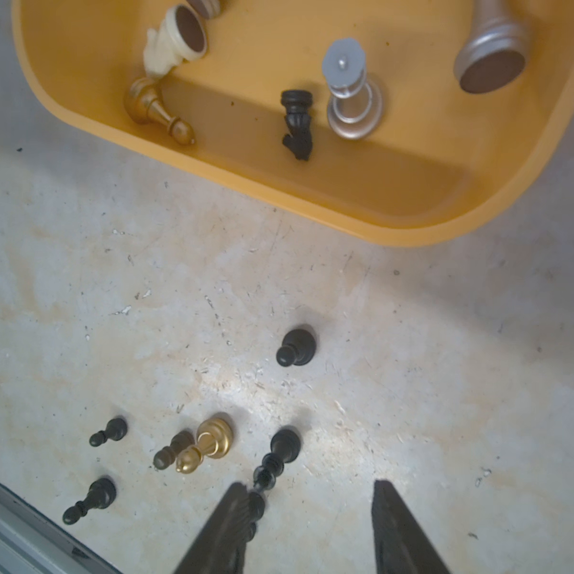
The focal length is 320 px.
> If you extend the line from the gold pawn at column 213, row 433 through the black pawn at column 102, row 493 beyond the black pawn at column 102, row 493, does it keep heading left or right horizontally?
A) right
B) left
B
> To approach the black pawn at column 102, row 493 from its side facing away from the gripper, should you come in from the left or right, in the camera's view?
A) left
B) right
A
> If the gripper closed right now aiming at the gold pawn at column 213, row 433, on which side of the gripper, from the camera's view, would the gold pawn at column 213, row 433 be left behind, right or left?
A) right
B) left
B
